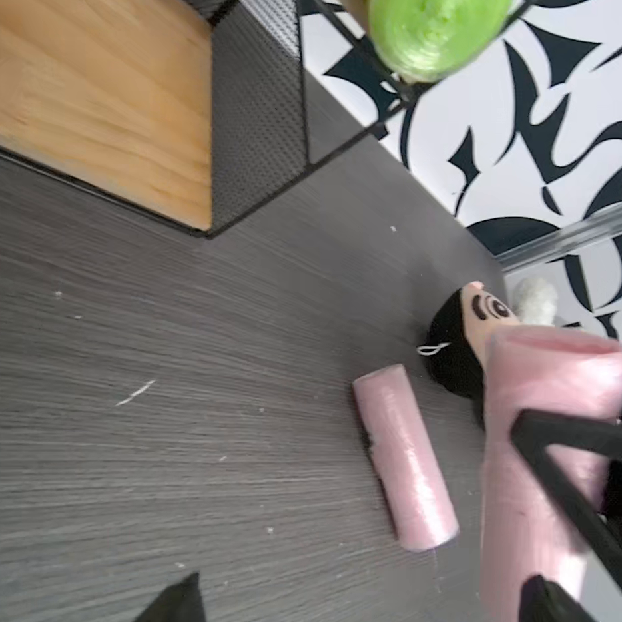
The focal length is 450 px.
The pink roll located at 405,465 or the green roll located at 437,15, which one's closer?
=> The green roll.
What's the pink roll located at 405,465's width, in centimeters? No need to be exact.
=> ~5 centimeters.
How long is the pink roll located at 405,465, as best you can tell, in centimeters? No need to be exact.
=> ~14 centimeters.
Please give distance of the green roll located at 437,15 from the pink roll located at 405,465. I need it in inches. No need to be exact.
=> ~11 inches.
